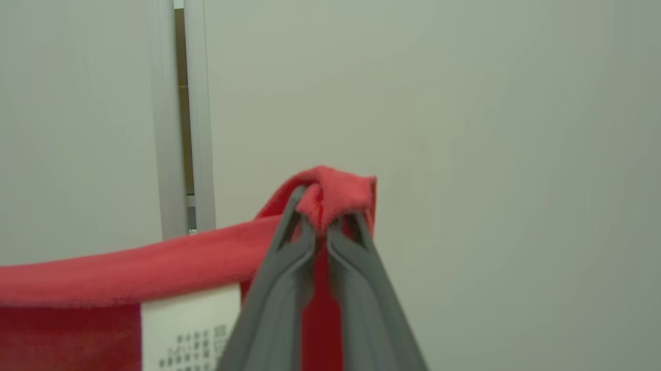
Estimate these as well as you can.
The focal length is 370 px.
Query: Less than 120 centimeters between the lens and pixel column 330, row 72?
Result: yes
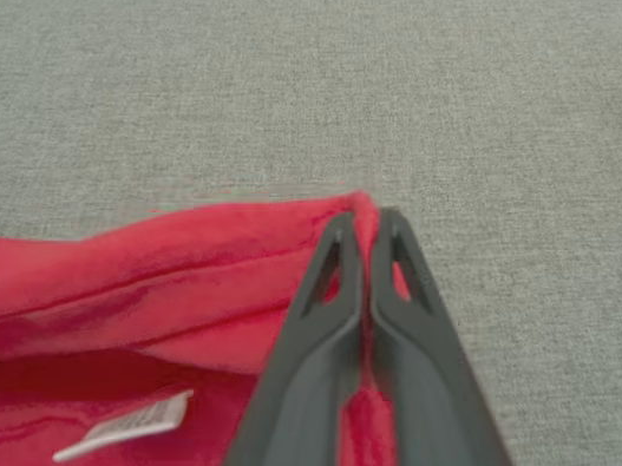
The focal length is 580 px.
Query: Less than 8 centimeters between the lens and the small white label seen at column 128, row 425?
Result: no
